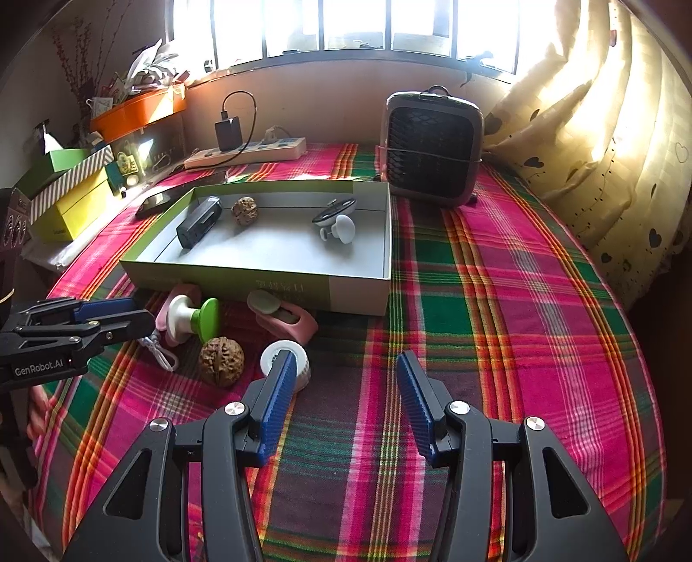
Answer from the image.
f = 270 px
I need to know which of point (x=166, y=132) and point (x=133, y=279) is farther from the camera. point (x=166, y=132)
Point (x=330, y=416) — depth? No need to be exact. 135 millimetres
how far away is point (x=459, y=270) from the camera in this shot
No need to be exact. 215 millimetres
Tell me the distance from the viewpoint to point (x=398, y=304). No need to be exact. 190 millimetres
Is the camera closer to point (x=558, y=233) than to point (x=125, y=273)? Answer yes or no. no
